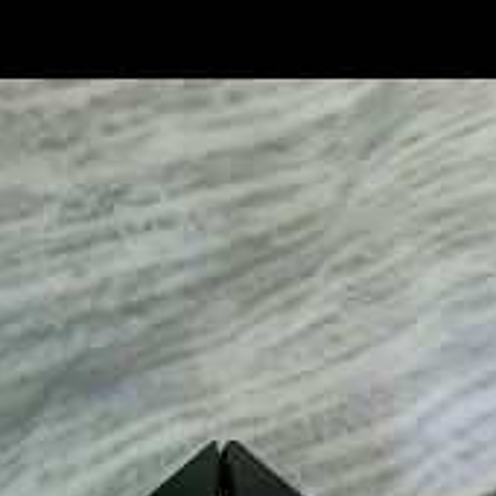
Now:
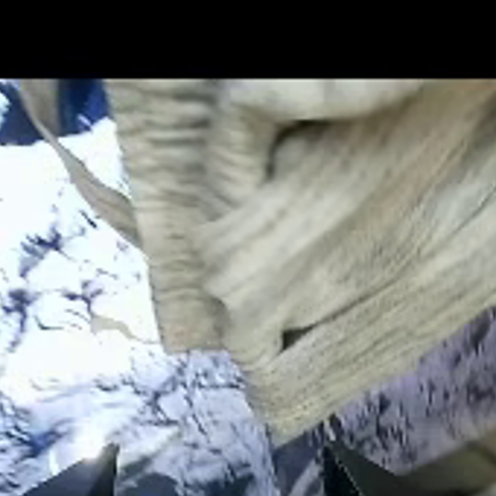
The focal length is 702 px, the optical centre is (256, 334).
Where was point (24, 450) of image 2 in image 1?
out of view
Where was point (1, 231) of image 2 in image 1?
out of view
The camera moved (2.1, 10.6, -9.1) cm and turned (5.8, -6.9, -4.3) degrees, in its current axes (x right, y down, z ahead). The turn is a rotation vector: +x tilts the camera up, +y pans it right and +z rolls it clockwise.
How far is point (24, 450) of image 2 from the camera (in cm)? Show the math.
Same point in image 1: out of view, so can't triangulate
Estimated depth ≈ 32.9 cm
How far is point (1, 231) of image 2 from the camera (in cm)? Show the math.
Same point in image 1: out of view, so can't triangulate
Estimated depth ≈ 28.8 cm
